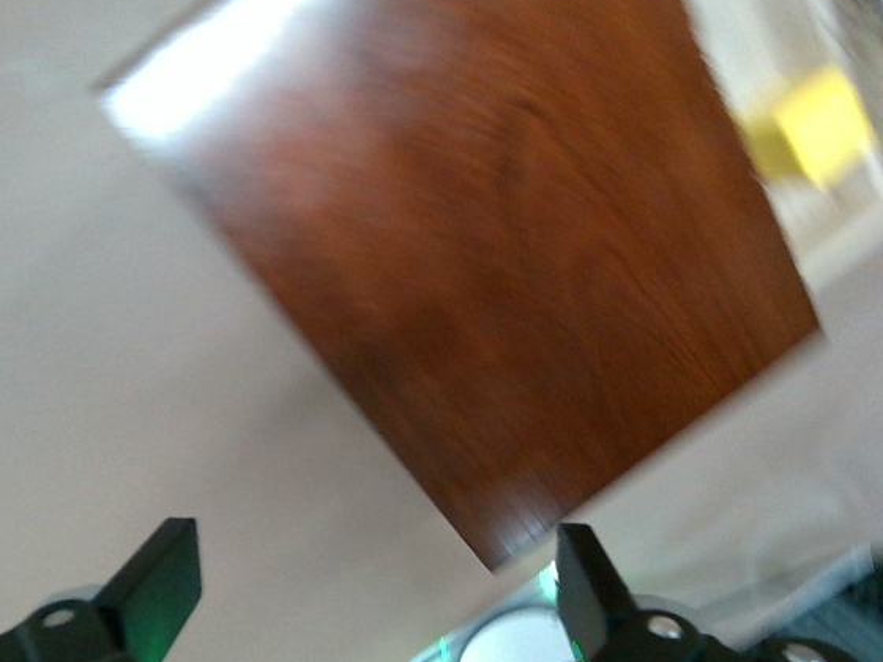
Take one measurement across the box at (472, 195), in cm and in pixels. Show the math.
Physical size ≈ 25.0 cm
Endpoints: (295, 327), (691, 32)
Size in the image = √((691 - 295)² + (327 - 32)²) = 494 px
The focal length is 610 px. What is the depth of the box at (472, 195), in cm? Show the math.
Distance = focal length × physical size / size in the image = 610 × 25.0 / 494 = 30.9 cm
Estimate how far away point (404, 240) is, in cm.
31.0
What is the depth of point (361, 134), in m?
0.292
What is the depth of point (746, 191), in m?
0.339
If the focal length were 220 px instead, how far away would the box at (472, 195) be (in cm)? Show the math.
Distance = focal length × physical size / size in the image = 220 × 25.0 / 494 = 11.1 cm
